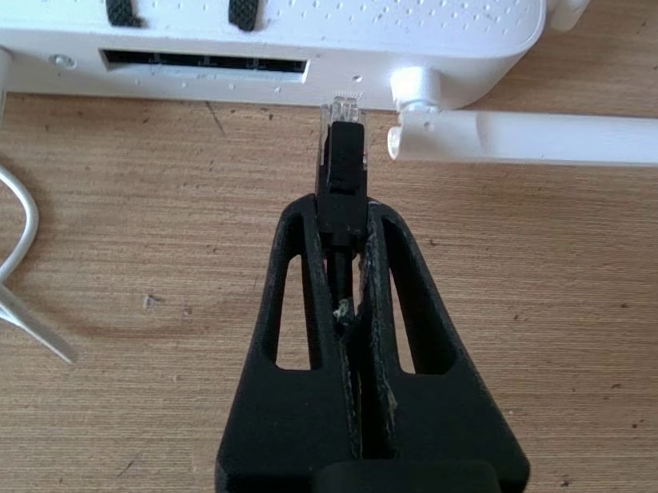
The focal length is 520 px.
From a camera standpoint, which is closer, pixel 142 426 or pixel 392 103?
pixel 142 426

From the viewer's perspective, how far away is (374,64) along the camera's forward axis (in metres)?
0.145

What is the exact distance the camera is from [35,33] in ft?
0.413

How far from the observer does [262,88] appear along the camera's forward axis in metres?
0.156

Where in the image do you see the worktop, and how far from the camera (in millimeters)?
[582,326], 169 millimeters

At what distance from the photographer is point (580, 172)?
0.181 m

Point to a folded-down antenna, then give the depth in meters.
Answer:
[590, 141], 0.155 meters

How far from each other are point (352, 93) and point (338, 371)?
4.06 inches

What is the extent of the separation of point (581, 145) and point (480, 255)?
4.3 cm

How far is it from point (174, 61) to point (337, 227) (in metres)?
0.075

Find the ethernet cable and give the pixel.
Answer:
(339, 175)

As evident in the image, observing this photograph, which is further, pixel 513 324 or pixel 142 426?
pixel 513 324

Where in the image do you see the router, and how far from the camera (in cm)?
(342,15), 13.7 cm

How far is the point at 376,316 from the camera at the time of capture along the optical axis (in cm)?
9.4

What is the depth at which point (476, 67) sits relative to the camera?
0.147 meters

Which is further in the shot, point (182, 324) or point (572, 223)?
point (572, 223)

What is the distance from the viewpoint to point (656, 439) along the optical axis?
0.164 meters

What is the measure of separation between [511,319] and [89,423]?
0.420 feet

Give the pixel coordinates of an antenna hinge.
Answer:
(416, 88)

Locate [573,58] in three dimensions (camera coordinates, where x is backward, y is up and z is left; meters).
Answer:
(-0.191, 0.068, -0.088)

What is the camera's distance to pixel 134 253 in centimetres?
15.0

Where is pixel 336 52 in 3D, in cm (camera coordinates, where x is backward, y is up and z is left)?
(-13.8, 5.2, -0.2)
